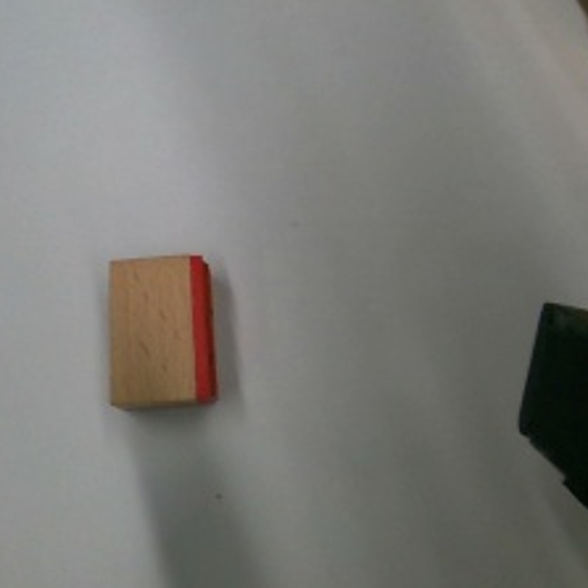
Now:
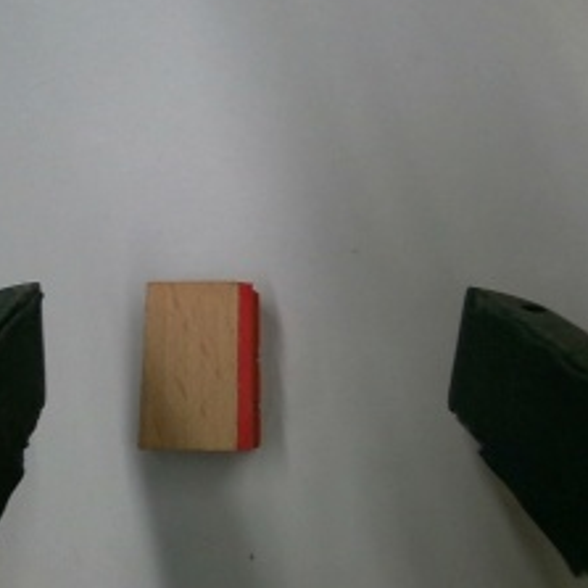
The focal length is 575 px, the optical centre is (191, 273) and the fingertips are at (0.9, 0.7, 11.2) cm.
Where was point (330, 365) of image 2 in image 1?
[278, 322]
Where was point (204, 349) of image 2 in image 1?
[162, 314]
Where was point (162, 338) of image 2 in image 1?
[125, 308]
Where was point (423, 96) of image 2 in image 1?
[345, 86]
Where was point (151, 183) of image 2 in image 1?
[109, 177]
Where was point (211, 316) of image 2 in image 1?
[167, 286]
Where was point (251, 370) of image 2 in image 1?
[205, 329]
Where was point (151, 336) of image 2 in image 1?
[116, 307]
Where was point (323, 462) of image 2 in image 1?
[276, 407]
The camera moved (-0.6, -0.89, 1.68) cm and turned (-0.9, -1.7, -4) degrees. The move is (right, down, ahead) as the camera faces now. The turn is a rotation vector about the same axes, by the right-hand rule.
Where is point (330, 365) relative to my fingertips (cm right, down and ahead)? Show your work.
In image 1: (278, 322)
Lens distortion: small
Corrected for the turn = (278, 322) rotated by (0.9, 1.7, 4) degrees = (292, 320)
Shift in y = 320 - 365 = -45 px
Pixels from centre = 320 - 273 = 47 px
Depth = (focal length * move down - pixels from centre * move ahead) / shift = (575 * (-0.89) - 47 * 1.68) / (-45) = (-511.75 - 78.96) / (-45) = -590.71 / (-45) = 13.1 cm
Right of the camera = (x - centre x) * depth / focal length = (330 - 191) * 13.1 / 575 = 3.2 cm
Down from the camera = (y - centre y) * depth / focal length = (365 - 273) * 13.1 / 575 = 2.1 cm
Offset = (right, down, depth) - fingertips = (3.2, 2.1, 13.1) - (0.9, 0.7, 11.2) = (2.3, 1.4, 1.9) cm
If I closed now, would that point be between the fingertips? no
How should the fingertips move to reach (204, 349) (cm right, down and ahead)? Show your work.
In image 1: (162, 314)
Lens distortion: small
Corrected for the turn = (162, 314) rotated by (0.9, 1.7, 4) degrees = (177, 303)
Shift in y = 303 - 349 = -46 px
Pixels from centre = 303 - 273 = 30 px
Depth = (focal length * move down - pixels from centre * move ahead) / shift = (575 * (-0.89) - 30 * 1.68) / (-46) = (-511.75 - 50.4) / (-46) = -562.15 / (-46) = 12.2 cm
Right of the camera = (x - centre x) * depth / focal length = (204 - 191) * 12.2 / 575 = 0.3 cm
Down from the camera = (y - centre y) * depth / focal length = (349 - 273) * 12.2 / 575 = 1.6 cm
Offset = (right, down, depth) - fingertips = (0.3, 1.6, 12.2) - (0.9, 0.7, 11.2) = (-0.6, 0.9, 1.0) cm
If I closed now, would that point be between the fingertips? maybe
